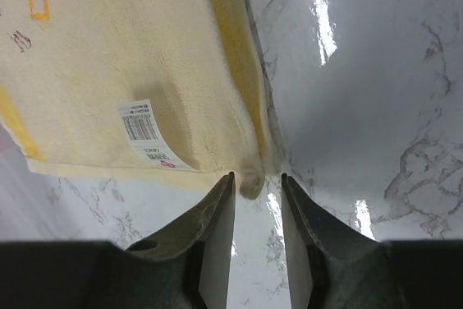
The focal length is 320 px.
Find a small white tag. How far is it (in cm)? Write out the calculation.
Pixel: (143, 132)
Edges: (127, 102), (169, 168)
Apparent size = √((169 - 127)² + (168 - 102)²) = 78 px
Real size ≈ 4.3 cm
Distance = focal length × real size / apparent size = 320 × 4.3 / 78 = 17.6 cm
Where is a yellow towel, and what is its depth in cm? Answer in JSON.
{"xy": [112, 23], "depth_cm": 15.2}
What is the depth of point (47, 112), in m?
0.221
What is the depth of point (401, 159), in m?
0.123
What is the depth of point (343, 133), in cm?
12.9
